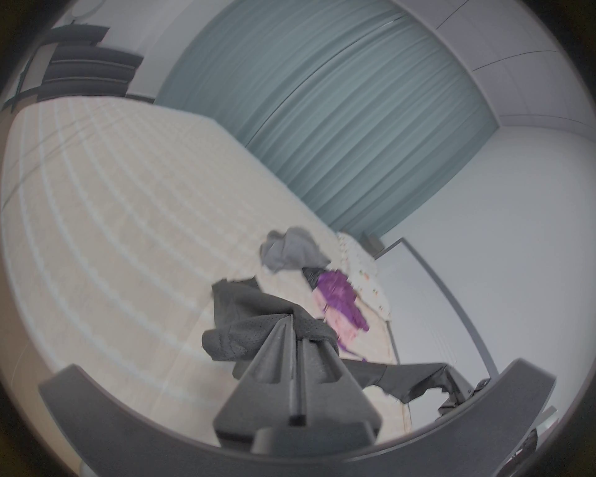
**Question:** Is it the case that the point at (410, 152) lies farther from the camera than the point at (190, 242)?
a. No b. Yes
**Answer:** b

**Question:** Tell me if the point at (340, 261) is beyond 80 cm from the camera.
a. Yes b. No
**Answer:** a

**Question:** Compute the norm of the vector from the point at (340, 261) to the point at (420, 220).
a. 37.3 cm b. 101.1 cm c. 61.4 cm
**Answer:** b

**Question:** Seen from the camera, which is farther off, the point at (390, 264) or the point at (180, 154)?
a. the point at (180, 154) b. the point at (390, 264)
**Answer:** b

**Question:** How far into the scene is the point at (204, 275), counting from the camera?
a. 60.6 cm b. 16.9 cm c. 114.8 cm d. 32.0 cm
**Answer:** d

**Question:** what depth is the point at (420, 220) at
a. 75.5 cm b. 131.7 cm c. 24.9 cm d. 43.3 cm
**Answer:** b

